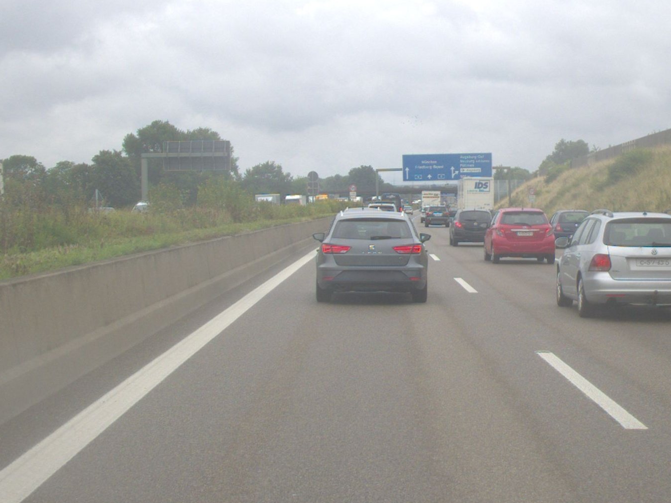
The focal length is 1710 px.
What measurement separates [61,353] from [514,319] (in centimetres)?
1034

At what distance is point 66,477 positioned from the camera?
31.4 ft

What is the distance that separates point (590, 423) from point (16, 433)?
3.98 m

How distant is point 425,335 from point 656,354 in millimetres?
3226

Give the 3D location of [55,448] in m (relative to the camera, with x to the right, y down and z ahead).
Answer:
(-1.73, 1.21, 10.67)

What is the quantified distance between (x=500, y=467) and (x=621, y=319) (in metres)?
12.2

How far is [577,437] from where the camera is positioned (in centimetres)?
1133

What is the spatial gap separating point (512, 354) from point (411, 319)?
17.2 feet

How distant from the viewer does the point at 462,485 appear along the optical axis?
9.29 metres

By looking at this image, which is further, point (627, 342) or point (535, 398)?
point (627, 342)

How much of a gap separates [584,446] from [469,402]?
2399 millimetres

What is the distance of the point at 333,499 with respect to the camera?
29.3 ft

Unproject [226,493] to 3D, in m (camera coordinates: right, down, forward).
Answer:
(-0.57, 1.27, 9.09)

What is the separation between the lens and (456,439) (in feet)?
36.7

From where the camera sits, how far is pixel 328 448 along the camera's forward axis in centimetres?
1066

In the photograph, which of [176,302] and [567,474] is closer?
[567,474]

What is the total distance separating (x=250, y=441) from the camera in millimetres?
11098

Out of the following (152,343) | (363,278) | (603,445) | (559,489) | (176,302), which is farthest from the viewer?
(363,278)

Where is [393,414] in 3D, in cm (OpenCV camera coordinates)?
(42, 118, 1245)

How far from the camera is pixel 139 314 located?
17.9m

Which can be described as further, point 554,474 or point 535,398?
point 535,398

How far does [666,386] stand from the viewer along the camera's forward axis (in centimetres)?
1455

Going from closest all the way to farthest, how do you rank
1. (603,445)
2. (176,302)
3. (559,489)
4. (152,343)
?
(559,489) < (603,445) < (152,343) < (176,302)
